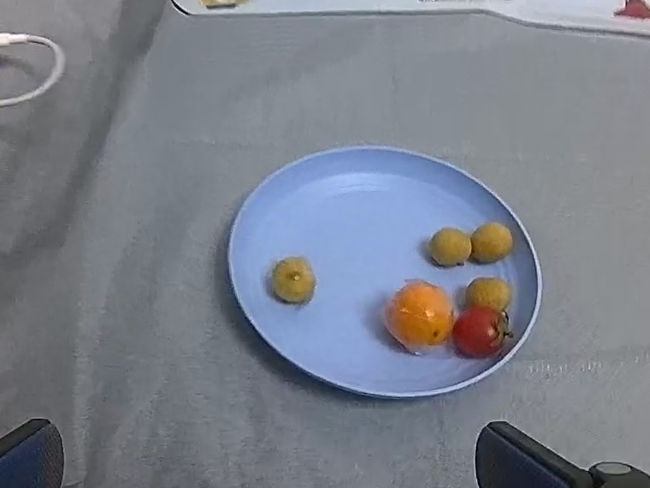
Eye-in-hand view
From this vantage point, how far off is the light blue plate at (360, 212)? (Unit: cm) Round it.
43
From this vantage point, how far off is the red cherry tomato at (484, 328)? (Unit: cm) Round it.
35
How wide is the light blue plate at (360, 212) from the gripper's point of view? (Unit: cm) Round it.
19
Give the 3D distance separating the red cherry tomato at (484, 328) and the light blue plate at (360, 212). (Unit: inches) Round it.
5
